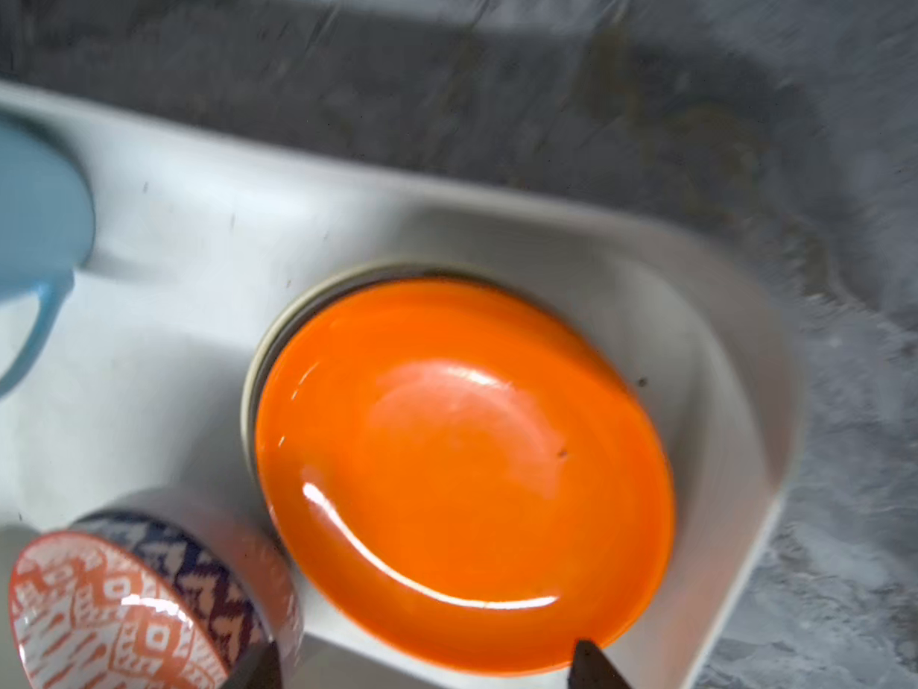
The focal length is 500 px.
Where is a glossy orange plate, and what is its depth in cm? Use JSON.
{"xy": [465, 474], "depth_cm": 18.8}
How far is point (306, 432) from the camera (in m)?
0.193
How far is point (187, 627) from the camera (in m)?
0.175
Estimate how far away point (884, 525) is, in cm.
19.2
